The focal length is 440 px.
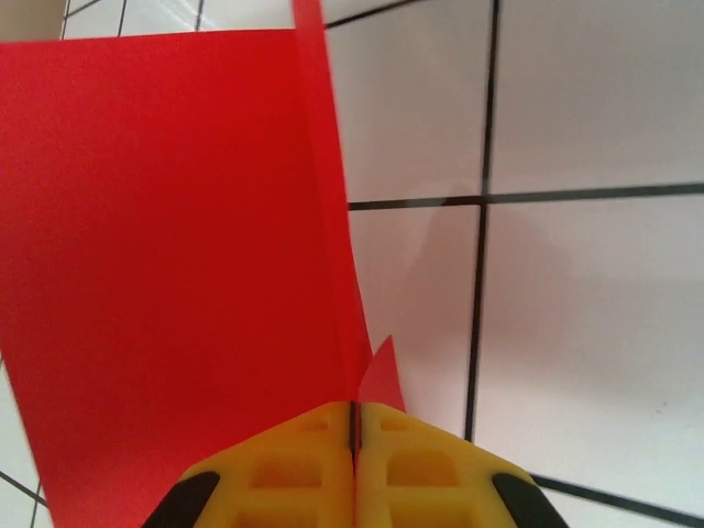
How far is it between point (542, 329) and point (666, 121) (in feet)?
0.27

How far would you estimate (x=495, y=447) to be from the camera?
15.6 centimetres

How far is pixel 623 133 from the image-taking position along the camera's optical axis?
150mm

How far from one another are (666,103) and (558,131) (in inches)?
1.31

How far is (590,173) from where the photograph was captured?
15.4 cm

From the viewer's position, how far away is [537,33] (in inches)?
6.74

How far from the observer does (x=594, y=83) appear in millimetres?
158

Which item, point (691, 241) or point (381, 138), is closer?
point (691, 241)

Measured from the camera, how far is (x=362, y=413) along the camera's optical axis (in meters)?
0.09

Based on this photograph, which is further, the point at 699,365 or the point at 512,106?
the point at 512,106

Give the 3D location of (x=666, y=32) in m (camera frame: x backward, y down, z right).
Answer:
(-0.148, -0.080, 0.109)

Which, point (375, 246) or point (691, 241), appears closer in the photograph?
point (691, 241)

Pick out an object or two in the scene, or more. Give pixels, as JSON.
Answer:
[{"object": "paper", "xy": [166, 242]}]

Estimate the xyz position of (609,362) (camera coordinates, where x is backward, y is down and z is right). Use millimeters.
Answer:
(-142, 32, 86)

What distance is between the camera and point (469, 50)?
0.609 feet

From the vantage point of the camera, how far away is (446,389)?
0.553 feet

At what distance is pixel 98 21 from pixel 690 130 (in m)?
0.44

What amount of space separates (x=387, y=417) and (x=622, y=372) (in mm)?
99
